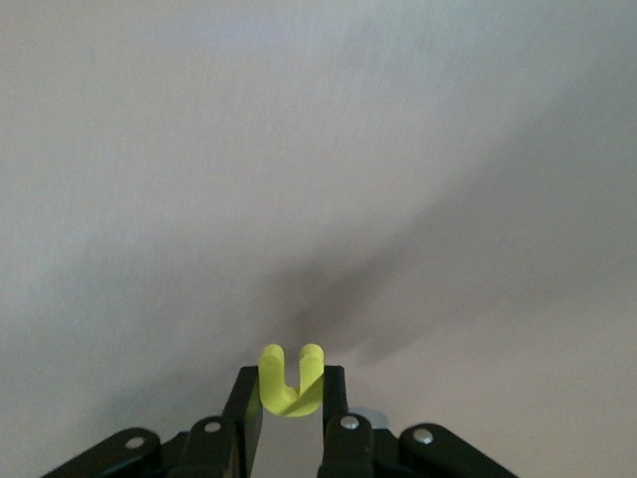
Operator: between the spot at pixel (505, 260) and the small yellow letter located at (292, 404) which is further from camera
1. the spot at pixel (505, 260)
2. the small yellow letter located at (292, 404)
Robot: 1. the spot at pixel (505, 260)
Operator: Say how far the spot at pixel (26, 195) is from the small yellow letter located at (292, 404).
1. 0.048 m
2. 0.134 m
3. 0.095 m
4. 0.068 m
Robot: 2. 0.134 m
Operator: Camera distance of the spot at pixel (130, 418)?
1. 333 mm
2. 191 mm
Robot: 2. 191 mm
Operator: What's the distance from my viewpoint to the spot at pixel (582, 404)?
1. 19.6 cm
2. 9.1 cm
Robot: 1. 19.6 cm
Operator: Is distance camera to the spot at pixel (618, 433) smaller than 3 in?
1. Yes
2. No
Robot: 2. No
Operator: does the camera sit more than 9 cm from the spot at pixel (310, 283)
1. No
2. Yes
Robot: 2. Yes
